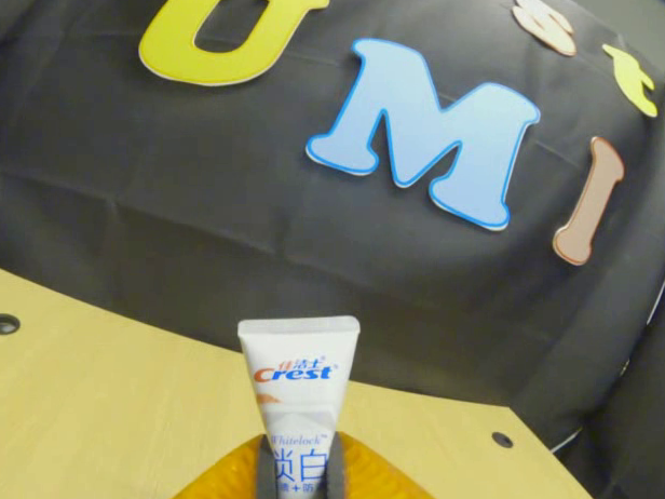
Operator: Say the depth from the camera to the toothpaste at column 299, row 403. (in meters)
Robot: 0.092 m
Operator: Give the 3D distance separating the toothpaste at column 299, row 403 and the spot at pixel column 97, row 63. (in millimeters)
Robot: 685 mm
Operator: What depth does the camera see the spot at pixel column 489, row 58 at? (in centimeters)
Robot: 53.2 cm
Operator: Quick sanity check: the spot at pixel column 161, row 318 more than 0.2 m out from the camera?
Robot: yes
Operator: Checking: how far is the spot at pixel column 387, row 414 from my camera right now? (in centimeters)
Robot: 53.7 cm
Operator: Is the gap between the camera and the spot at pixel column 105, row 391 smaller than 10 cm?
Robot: no
